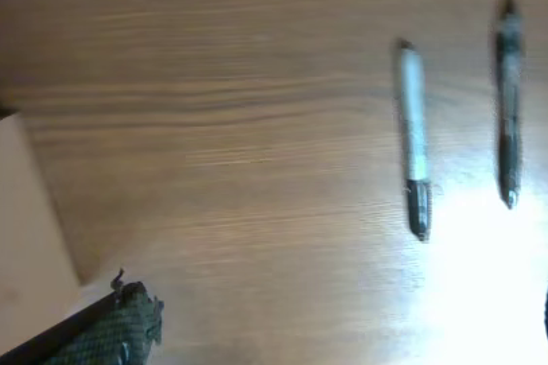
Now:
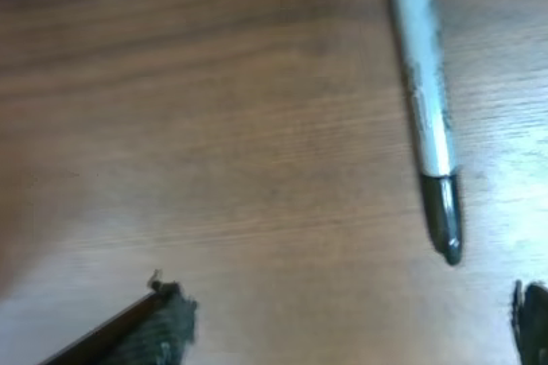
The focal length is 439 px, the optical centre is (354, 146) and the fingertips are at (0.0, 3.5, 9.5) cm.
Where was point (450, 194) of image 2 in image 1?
[423, 193]
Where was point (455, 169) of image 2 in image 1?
[426, 178]
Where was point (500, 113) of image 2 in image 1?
[447, 149]
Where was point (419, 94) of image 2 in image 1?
[411, 136]
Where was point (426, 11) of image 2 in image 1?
[417, 96]
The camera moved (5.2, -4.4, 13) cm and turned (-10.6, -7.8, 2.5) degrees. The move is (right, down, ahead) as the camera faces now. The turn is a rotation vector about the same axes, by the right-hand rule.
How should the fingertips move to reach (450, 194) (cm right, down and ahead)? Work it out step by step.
Match in image 1: (423, 193)
Lens distortion: small
Corrected for the turn = (423, 193) rotated by (10.6, 7.8, -2.5) degrees = (486, 107)
Disparity in y = 107 - 194 = -87 px
Pixels from centre = 107 - 146 = -39 px
Depth = (focal length * move down - pixels from centre * move ahead) / disparity = (439 * (-4.4) - (-39) * 13) / (-87) = (-1931.6 - (-507)) / (-87) = -1424.6 / (-87) = 16.4 cm
Right of the camera = (x - centre x) * depth / focal length = (450 - 354) * 16.4 / 439 = 3.6 cm
Down from the camera = (y - centre y) * depth / focal length = (194 - 146) * 16.4 / 439 = 1.8 cm
From the fingertips = (right, down, depth) - fingertips = (3.6, 1.8, 16.4) - (0.0, 3.5, 9.5) = (3.6, -1.7, 6.9) cm
Between the fingers? no
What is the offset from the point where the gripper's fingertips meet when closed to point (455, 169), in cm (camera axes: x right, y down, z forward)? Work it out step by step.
Match in image 1: (426, 178)
Lens distortion: small
Corrected for the turn = (426, 178) rotated by (10.6, 7.8, -2.5) degrees = (489, 91)
Disparity in y = 91 - 169 = -78 px
Pixels from centre = 91 - 146 = -55 px
Depth = (focal length * move down - pixels from centre * move ahead) / disparity = (439 * (-4.4) - (-55) * 13) / (-78) = (-1931.6 - (-715)) / (-78) = -1216.6 / (-78) = 15.6 cm
Right of the camera = (x - centre x) * depth / focal length = (455 - 354) * 15.6 / 439 = 3.6 cm
Down from the camera = (y - centre y) * depth / focal length = (169 - 146) * 15.6 / 439 = 0.8 cm
From the fingertips = (right, down, depth) - fingertips = (3.6, 0.8, 15.6) - (0.0, 3.5, 9.5) = (3.6, -2.7, 6.1) cm
Between the fingers? no
